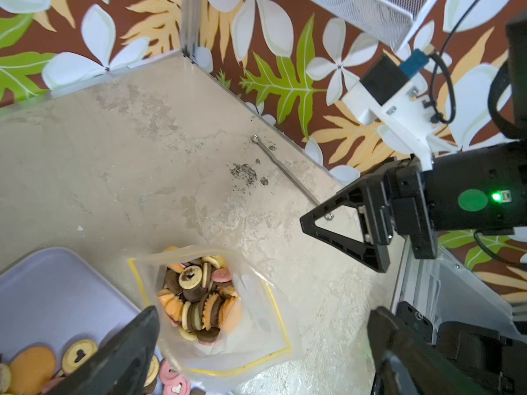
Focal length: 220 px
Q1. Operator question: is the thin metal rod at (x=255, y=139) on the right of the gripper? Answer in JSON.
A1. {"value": false}

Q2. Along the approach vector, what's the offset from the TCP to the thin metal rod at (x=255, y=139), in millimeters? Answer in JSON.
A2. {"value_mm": 446}

